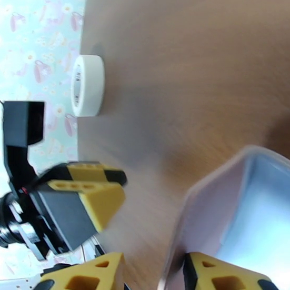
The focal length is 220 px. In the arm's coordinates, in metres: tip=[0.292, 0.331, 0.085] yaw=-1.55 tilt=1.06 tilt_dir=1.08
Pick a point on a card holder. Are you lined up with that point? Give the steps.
Card holder: pixel (272, 217)
Spot straight below the gripper: (259, 218)
Error right in the image ≈ 0.010 m
Error up in the image ≈ 0.003 m
Image right, in the arm's axes = (cos(yaw), sin(yaw)) = (cos(-1.55), sin(-1.55)) = (0.021, -1.000)
Image up, in the arm's axes = (-sin(yaw), cos(yaw)) = (1.000, 0.021)
Move = error right · image right + error up · image up = 0.010 · (0.021, -1.000) + 0.003 · (1.000, 0.021) = (0.003, -0.010) m
New position = tip + move = (0.292, 0.331) + (0.003, -0.010) = (0.295, 0.321) m
Distance to move = √(0.003² + (-0.010)²) = 0.010 m
Lined up (within 0.02 m)? 0.010 < 0.02, so yes
